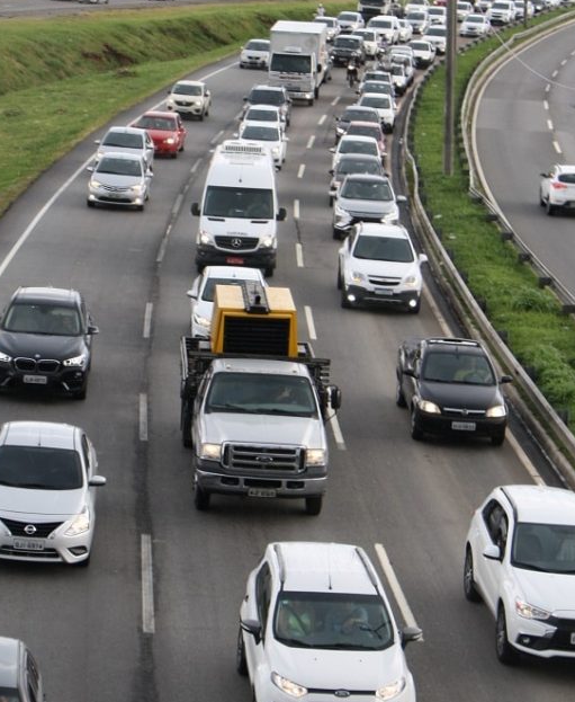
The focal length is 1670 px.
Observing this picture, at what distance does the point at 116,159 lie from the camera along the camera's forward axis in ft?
158

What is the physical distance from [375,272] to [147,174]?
44.5ft

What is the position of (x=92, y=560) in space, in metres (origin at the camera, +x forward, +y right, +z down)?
(21.67, -2.53, 2.72)

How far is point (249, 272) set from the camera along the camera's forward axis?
110 ft

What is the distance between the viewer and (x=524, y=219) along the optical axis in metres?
52.0

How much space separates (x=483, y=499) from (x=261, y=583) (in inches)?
326

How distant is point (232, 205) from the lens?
40.0 m

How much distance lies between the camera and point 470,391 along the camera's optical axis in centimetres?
2814

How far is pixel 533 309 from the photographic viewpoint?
38.2 metres

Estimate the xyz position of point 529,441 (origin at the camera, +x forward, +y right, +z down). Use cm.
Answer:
(2881, 418, 155)

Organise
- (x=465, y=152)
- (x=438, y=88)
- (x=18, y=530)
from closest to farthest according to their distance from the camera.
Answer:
(x=18, y=530), (x=465, y=152), (x=438, y=88)

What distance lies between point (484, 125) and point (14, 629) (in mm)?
55383

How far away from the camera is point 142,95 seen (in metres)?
73.2

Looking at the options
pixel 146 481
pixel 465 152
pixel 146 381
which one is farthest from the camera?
pixel 465 152

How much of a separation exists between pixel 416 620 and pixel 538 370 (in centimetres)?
1269

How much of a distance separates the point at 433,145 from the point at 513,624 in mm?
46129

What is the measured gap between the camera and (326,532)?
23.3 m

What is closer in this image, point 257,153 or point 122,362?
point 122,362

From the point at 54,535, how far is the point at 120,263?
68.4 feet

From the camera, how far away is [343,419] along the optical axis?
29356 mm

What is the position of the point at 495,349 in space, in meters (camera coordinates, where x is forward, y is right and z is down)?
(33.98, 4.24, -0.02)

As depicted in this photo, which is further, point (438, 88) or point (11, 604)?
point (438, 88)
